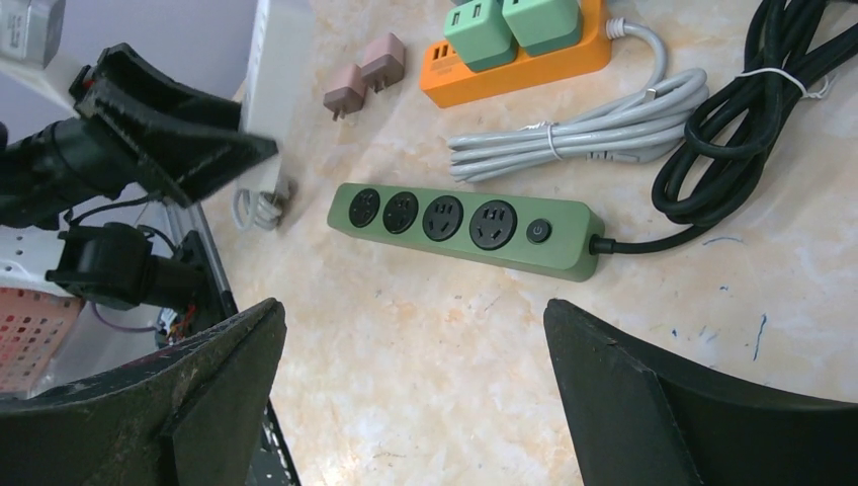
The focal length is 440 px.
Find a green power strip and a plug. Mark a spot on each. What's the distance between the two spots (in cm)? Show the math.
Green power strip: at (519, 233), depth ≈ 29.0 cm
Plug: at (478, 32), depth ≈ 31.0 cm
Offset in the image plane ≈ 14.5 cm
Depth offset = 31.0 − 29.0 = 2.0 cm
Straight-line distance = √(offset in the image plane² + depth offset²) = √(14.5² + 2.0²) = 14.6 cm
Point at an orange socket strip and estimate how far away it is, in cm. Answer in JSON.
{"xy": [454, 85], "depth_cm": 37.2}
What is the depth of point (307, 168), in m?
0.515
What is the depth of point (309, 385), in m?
0.409
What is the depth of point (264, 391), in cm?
12.9
